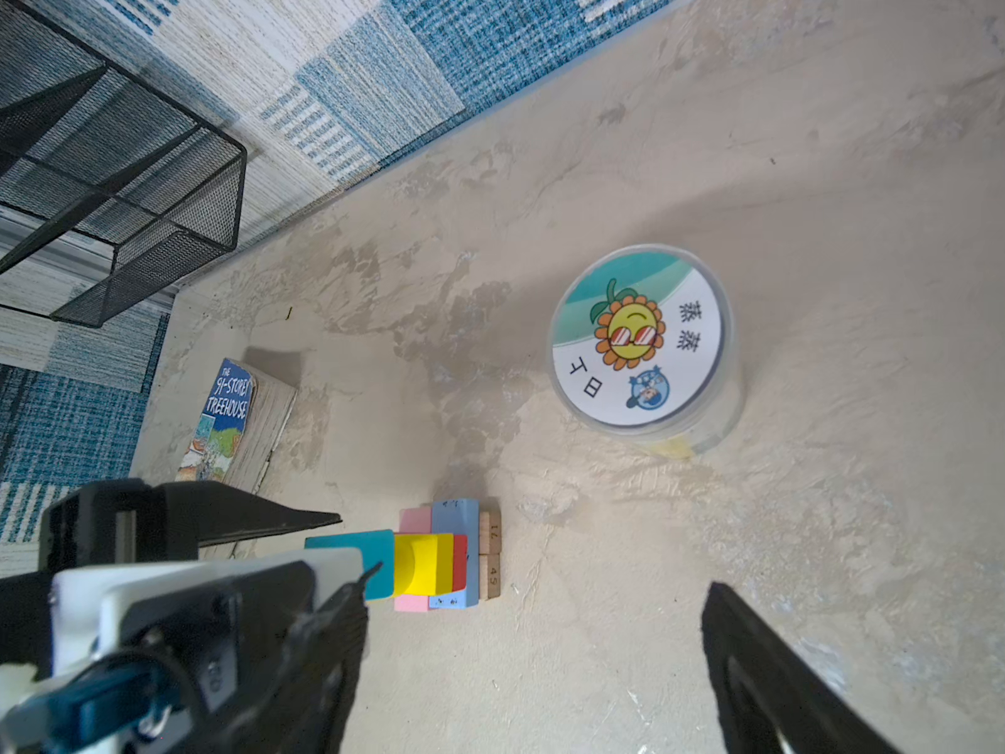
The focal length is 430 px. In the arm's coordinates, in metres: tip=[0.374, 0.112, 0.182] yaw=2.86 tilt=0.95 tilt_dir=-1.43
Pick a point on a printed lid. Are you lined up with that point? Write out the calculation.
Printed lid: pixel (635, 331)
Where the gripper would land if lowered straight down: (684, 573)
Offset right in the image ~ 0.010 m (as if seen from straight overhead; perspective puts the point's pixel left of the landing spot)
Offset up in the image ~ 0.095 m
Image right, in the arm's axes = (cos(yaw), sin(yaw)) = (cos(2.86), sin(2.86)) = (-0.961, 0.278)
Image up, in the arm's axes = (-sin(yaw), cos(yaw)) = (-0.278, -0.961)
Move = offset right * image right + offset up * image up = 0.010 * (-0.961, 0.278) + 0.095 * (-0.278, -0.961) = (-0.036, -0.089) m
Target = tip + move = (0.374, 0.112) + (-0.036, -0.089) = (0.338, 0.023) m
Distance to move = sqrt((-0.036)**2 + (-0.089)**2) = 0.096 m
Lined up (within 0.02 m)? 0.096 >= 0.02, so no
